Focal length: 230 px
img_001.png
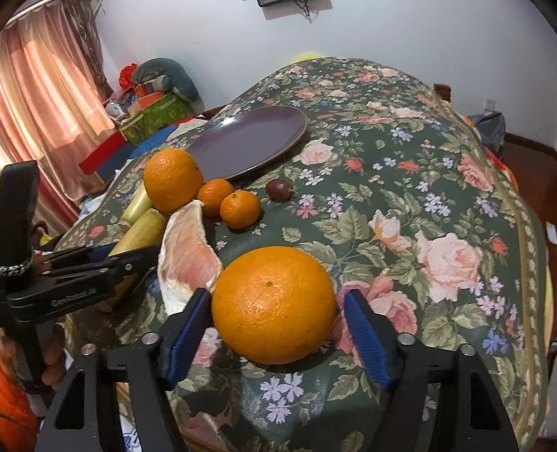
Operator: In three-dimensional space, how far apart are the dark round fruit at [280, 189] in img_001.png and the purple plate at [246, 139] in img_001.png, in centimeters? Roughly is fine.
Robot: Straight-line distance, the dark round fruit at [280, 189] in img_001.png to the purple plate at [246, 139] in img_001.png: 17 cm.
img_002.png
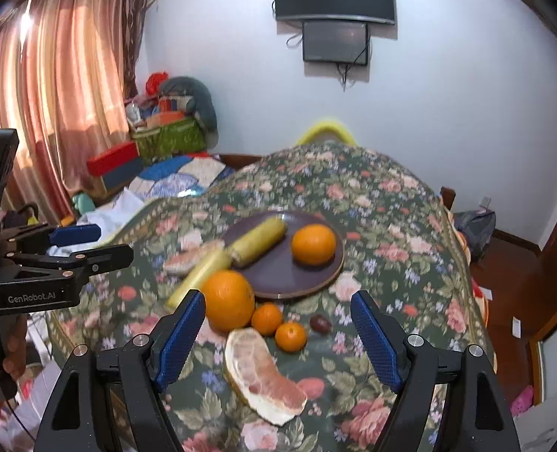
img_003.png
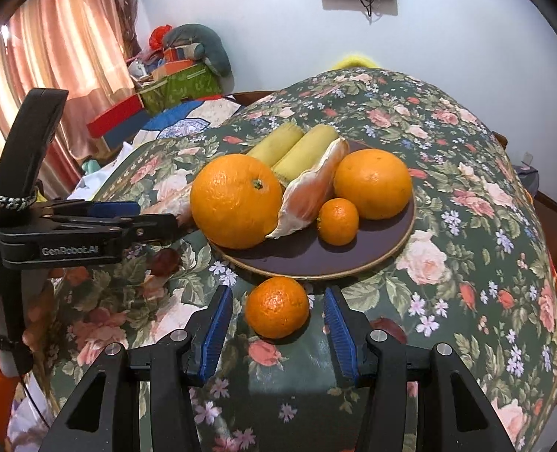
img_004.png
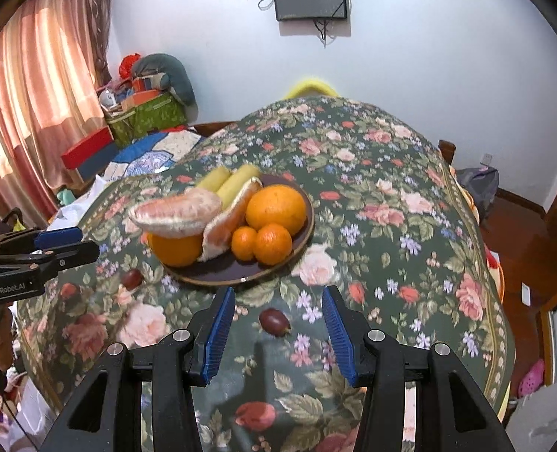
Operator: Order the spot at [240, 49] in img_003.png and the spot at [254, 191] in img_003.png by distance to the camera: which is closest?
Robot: Comparing the spot at [240, 49] in img_003.png with the spot at [254, 191] in img_003.png, the nearer to the camera is the spot at [254, 191] in img_003.png.
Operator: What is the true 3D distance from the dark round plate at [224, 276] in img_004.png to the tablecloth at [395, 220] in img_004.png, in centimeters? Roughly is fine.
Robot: Between the dark round plate at [224, 276] in img_004.png and the tablecloth at [395, 220] in img_004.png, the distance is 21 cm.
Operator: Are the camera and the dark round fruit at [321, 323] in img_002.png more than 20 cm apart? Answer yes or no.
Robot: yes
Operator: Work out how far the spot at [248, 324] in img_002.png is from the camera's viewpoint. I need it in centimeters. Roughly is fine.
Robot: The spot at [248, 324] in img_002.png appears at a camera distance of 24 cm.
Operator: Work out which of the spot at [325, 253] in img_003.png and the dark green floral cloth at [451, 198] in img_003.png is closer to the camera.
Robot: Of the spot at [325, 253] in img_003.png and the dark green floral cloth at [451, 198] in img_003.png, nearest the camera position is the spot at [325, 253] in img_003.png.
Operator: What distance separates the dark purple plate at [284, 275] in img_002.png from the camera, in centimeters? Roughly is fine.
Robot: The dark purple plate at [284, 275] in img_002.png is at a depth of 32 cm.
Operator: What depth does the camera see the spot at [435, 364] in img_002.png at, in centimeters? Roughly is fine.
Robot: The camera depth at the spot at [435, 364] in img_002.png is 5 cm.
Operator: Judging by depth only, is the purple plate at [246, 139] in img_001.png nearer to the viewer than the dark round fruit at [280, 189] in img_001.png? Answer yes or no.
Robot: no
